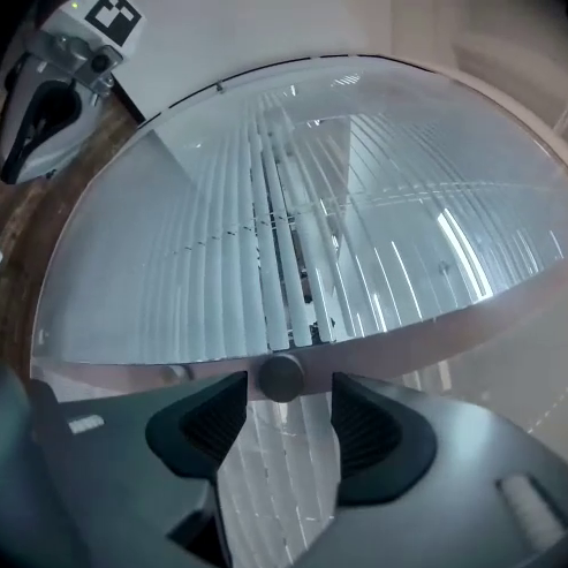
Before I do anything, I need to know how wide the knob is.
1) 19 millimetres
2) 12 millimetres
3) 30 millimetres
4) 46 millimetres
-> 3)
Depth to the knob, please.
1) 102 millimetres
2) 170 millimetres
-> 1)
